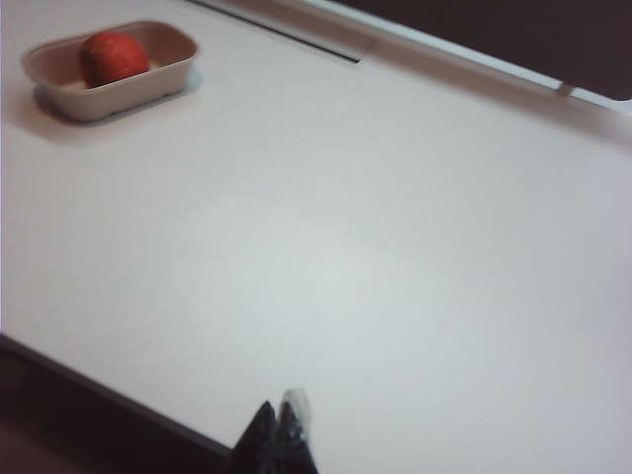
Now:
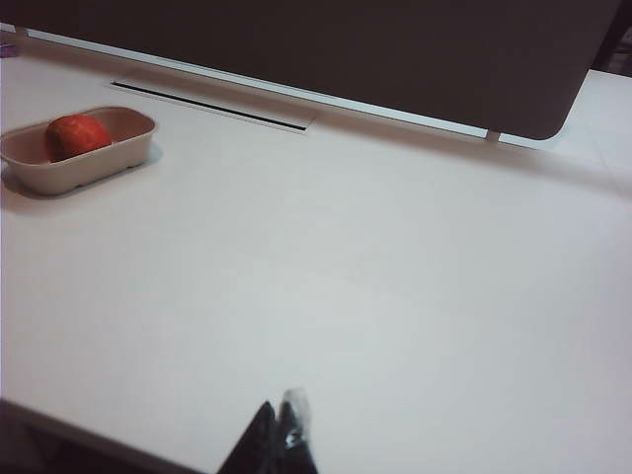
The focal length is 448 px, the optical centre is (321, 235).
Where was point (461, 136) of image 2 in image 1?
[530, 85]
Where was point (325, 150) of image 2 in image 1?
[377, 91]
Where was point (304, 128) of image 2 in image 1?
[357, 61]
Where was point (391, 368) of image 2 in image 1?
[427, 358]
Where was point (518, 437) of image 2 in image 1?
[551, 448]
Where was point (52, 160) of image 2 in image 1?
[86, 83]
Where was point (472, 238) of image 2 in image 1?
[529, 214]
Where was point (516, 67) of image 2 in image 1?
[611, 14]
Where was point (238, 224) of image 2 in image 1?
[278, 174]
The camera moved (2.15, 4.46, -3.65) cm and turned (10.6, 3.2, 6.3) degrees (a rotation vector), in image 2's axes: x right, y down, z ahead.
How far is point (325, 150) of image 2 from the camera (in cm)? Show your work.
Match in image 1: (377, 91)
Lens distortion: small
Corrected for the turn = (377, 91) rotated by (-10.6, -3.2, -6.3) degrees = (339, 175)
Shift in y = 175 - 150 = 25 px
Pixels from centre = 175 - 235 = -60 px
Depth = (focal length * move down - pixels from centre * move ahead) / shift = (448 * 4.46 - (-60) * (-3.65)) / 25 = (1998.08 - 219) / 25 = 1779.08 / 25 = 71.2 cm
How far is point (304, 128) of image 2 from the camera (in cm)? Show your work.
Match in image 1: (357, 61)
Lens distortion: small
Corrected for the turn = (357, 61) rotated by (-10.6, -3.2, -6.3) degrees = (317, 150)
Shift in y = 150 - 128 = 22 px
Pixels from centre = 150 - 235 = -85 px
Depth = (focal length * move down - pixels from centre * move ahead) / shift = (448 * 4.46 - (-85) * (-3.65)) / 22 = (1998.08 - 310.25) / 22 = 1687.83 / 22 = 76.7 cm
